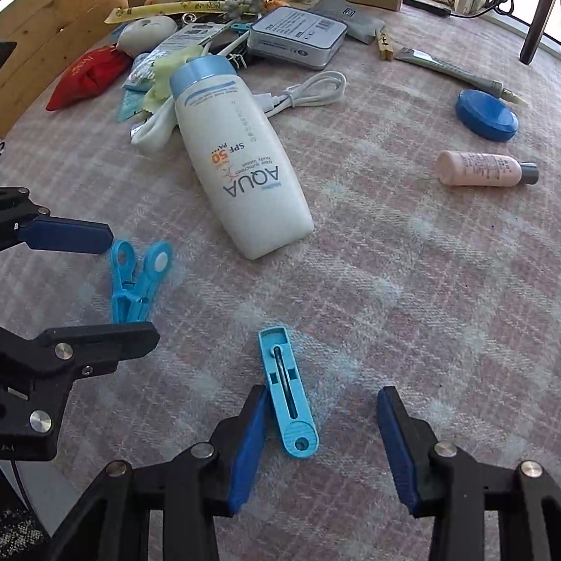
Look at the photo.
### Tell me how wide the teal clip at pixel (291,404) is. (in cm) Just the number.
1.3

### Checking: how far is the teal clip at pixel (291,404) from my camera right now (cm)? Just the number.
11.5

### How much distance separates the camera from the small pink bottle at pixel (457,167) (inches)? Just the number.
5.2

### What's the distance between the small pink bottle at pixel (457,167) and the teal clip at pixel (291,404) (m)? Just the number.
0.140

